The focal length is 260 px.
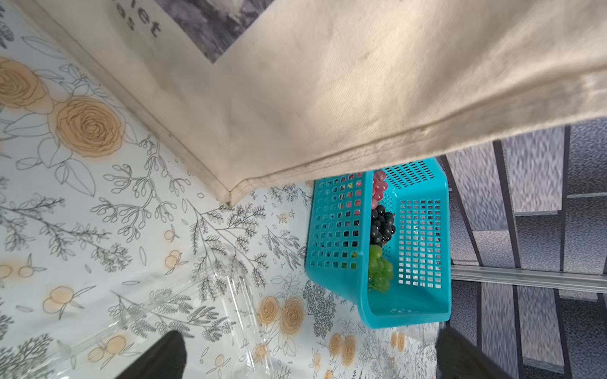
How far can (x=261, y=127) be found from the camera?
0.621 ft

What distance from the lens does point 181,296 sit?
0.218m

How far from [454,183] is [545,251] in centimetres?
33.9

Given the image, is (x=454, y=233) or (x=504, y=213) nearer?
(x=504, y=213)

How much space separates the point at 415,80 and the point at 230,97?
122 mm

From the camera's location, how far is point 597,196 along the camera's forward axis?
493mm

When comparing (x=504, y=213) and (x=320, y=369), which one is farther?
(x=504, y=213)

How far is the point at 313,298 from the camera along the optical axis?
346mm

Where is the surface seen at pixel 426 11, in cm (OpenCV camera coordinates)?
(5.0, -6.7, 10.5)

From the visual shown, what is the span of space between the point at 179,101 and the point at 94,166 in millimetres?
73

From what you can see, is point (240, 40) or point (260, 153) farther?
point (260, 153)

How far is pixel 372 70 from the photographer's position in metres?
0.127

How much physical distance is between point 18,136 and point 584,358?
104.7 centimetres

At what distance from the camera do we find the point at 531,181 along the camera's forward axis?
0.518m

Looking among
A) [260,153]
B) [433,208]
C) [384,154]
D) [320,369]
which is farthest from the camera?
[433,208]

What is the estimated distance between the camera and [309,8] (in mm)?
126

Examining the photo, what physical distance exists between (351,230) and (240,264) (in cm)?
12.1

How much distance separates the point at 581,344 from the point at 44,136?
1042 millimetres

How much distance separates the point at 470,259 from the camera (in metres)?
0.815

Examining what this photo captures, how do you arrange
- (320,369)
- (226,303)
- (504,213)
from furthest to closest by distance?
(504,213) → (320,369) → (226,303)

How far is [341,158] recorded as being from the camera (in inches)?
6.34

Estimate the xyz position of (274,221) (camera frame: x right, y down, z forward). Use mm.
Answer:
(-34, 36, 306)

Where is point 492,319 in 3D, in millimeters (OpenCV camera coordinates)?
(560, 361, 756)
